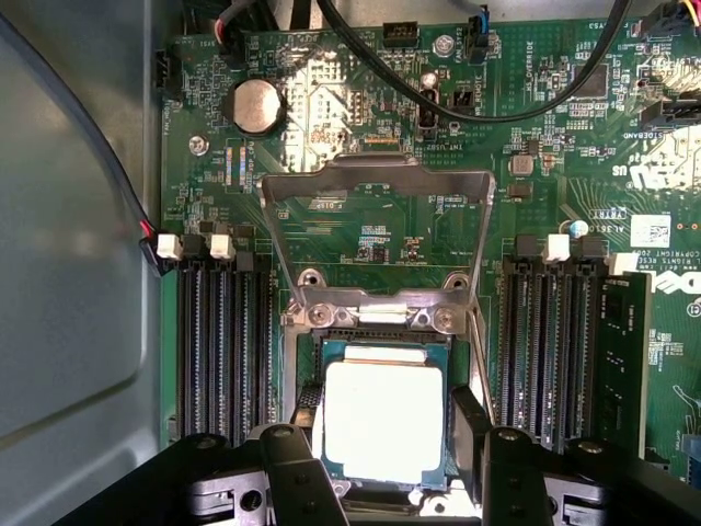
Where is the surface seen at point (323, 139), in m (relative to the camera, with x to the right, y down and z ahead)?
(-0.010, -0.049, 0.165)

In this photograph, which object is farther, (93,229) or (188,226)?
(188,226)

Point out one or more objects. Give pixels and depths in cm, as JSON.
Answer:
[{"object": "cpu", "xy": [383, 421], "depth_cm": 15.1}, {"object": "socket", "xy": [329, 335], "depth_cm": 16.3}]

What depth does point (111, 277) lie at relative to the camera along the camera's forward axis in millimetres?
149

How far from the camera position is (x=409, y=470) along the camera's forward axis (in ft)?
0.490

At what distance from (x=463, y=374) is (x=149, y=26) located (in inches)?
7.02

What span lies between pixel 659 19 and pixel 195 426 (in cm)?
22.3

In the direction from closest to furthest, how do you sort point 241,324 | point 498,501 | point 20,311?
point 498,501 < point 20,311 < point 241,324

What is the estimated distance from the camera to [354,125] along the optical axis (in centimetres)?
16.3

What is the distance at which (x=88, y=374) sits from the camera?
139mm

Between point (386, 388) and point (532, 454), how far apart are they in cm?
6.5

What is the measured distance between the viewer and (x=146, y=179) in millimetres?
166

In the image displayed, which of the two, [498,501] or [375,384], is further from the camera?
[375,384]

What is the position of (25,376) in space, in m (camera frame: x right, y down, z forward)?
(-0.088, 0.030, 0.116)

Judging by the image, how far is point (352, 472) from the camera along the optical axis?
0.502 ft

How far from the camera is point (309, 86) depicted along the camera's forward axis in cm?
16.5

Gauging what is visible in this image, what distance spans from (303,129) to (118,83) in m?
0.066

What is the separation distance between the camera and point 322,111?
6.47 inches
